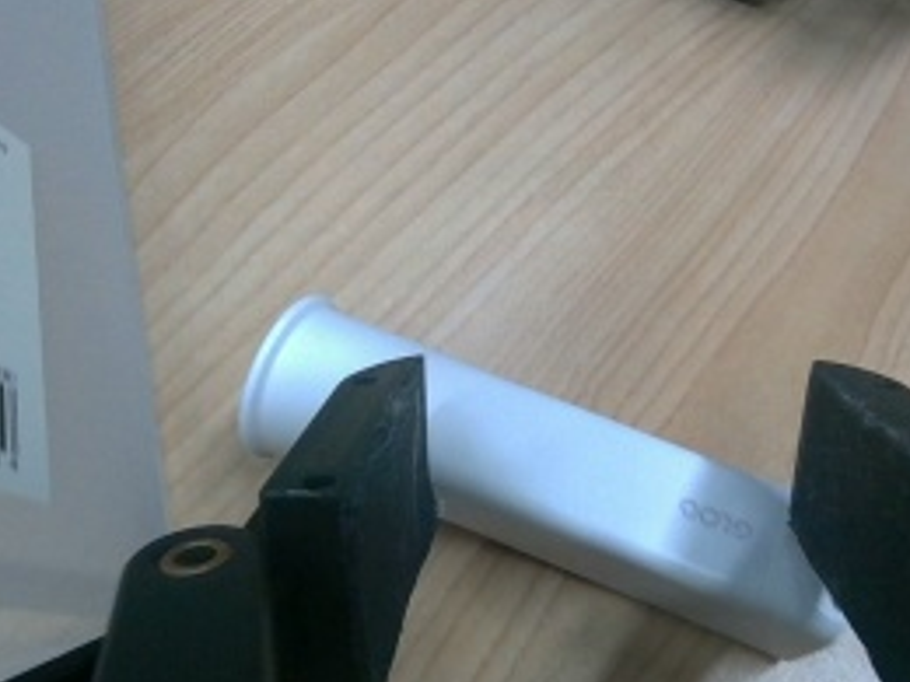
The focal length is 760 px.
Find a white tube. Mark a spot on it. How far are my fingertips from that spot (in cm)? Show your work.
Where the fingertips would meet: pixel (615, 439), depth ≈ 11.2 cm
White tube: pixel (565, 484), depth ≈ 10.7 cm
Forward = object depth − fingertip depth = 10.7 − 11.2 = -0.5 cm
Right of the fingertips ≈ -0.7 cm
Down from the fingertips ≈ 0.6 cm
Straight-line distance = √(forward² + right² + down²) = √((-0.5)² + (-0.7)² + 0.6²) = 1.0 cm
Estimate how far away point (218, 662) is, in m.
0.055
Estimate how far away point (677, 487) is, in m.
0.108
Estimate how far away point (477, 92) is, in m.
0.170
